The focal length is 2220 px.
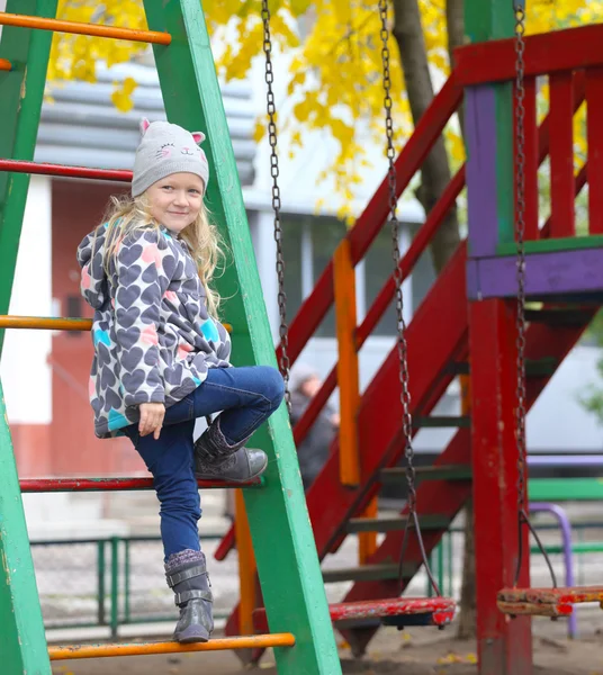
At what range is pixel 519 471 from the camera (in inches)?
376

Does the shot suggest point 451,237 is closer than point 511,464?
No

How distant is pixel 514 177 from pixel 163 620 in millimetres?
7315

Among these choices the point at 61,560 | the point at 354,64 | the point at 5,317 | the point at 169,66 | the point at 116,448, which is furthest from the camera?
the point at 116,448

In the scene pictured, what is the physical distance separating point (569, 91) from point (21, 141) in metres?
3.30

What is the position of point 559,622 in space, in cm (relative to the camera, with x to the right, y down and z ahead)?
(189, 208, 1624)

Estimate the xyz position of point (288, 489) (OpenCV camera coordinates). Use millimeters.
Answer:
(-33, 390, 5687)

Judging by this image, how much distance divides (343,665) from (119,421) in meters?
6.89

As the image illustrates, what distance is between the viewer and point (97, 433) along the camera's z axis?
18.3 ft

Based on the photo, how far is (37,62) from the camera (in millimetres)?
6795

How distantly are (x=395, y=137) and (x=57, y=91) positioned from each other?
10353mm

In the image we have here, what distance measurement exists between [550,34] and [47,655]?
524 cm

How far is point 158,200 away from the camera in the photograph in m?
5.75

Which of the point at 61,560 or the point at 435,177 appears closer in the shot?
the point at 435,177

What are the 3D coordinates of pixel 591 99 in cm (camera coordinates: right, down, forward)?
(122, -100, 936)

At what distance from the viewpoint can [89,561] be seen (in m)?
21.6

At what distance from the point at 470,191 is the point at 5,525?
514 centimetres

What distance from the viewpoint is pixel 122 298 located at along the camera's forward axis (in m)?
5.44

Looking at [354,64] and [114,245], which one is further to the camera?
[354,64]

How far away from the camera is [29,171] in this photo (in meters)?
5.77

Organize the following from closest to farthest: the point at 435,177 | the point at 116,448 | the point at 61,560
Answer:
the point at 435,177, the point at 61,560, the point at 116,448

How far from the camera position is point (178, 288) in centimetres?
568

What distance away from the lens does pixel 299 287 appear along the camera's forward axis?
120ft
